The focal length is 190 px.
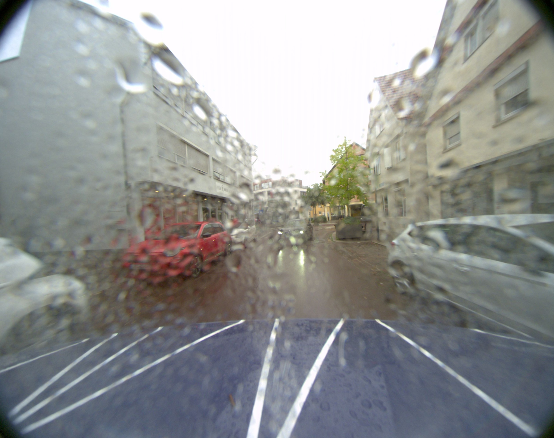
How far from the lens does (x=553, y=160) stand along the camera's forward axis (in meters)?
4.53

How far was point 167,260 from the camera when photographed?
472 centimetres

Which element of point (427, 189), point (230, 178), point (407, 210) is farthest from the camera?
point (230, 178)

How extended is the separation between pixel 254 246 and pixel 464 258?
10.1 metres

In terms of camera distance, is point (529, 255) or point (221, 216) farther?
point (221, 216)

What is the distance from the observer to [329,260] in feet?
24.6

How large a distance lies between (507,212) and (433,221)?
13.6ft

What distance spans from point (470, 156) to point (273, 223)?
41.1 m

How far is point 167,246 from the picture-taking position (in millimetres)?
5205

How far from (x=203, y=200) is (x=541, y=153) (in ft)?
52.2

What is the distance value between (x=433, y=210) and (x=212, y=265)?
430 inches

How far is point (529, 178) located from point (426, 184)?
4.24 metres

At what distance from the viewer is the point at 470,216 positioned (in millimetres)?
8375

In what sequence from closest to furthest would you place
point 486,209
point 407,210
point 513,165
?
point 513,165
point 486,209
point 407,210

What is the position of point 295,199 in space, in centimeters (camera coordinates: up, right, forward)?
(643, 499, 5674)

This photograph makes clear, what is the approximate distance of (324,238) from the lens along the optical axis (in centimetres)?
1439

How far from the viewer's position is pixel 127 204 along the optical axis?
8.05 metres

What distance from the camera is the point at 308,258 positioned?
8.08 meters

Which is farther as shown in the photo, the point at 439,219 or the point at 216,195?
the point at 216,195

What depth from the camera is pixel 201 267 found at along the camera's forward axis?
18.4 feet

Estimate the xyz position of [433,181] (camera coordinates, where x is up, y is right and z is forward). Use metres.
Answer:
(1.88, 7.36, 9.20)

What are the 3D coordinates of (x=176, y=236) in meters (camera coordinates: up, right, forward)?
(-0.54, -3.52, 6.75)

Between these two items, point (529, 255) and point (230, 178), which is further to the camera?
point (230, 178)
